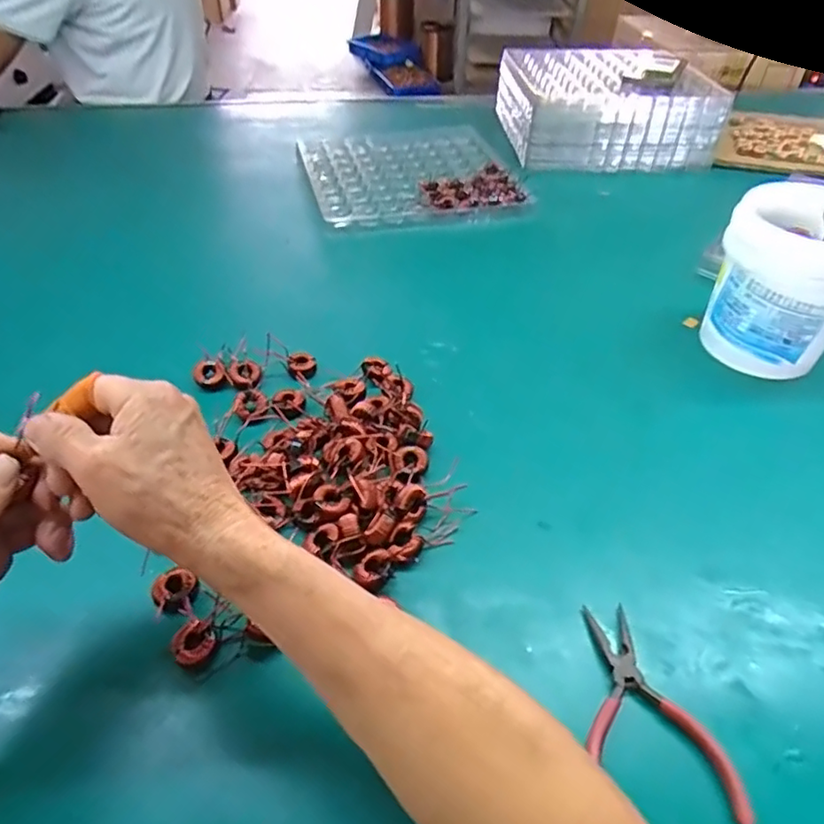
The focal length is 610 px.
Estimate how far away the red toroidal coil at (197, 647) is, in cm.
36.2
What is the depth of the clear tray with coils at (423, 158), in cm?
88.0
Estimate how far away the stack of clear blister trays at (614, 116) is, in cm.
97.9
